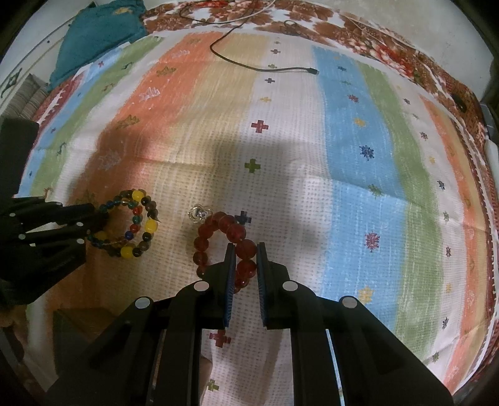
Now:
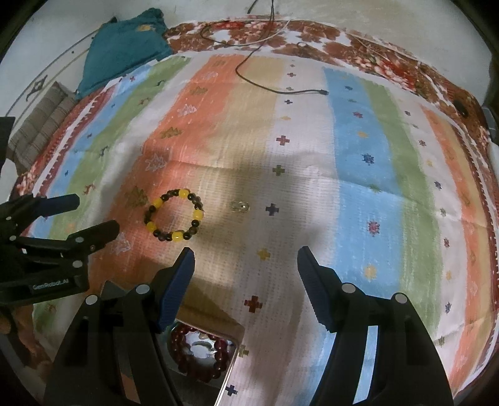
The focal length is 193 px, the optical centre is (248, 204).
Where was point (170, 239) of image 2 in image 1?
[120, 256]
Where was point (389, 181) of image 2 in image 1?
[391, 182]
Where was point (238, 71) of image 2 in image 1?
[213, 48]
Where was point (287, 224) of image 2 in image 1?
[262, 240]
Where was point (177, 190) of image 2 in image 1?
[130, 192]
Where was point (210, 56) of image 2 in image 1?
[185, 34]
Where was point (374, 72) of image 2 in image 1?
[370, 56]
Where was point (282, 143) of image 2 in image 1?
[259, 129]
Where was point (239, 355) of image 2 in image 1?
[209, 389]
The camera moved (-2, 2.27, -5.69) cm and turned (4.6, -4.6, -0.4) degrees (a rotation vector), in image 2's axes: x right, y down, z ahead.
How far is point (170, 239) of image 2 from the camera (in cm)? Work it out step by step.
In image 1: (120, 256)
Lens distortion: too large to triangulate
Depth ≈ 22.0 cm
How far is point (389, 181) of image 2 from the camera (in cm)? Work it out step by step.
In image 1: (391, 182)
Lens distortion: too large to triangulate
Depth ≈ 24.1 cm
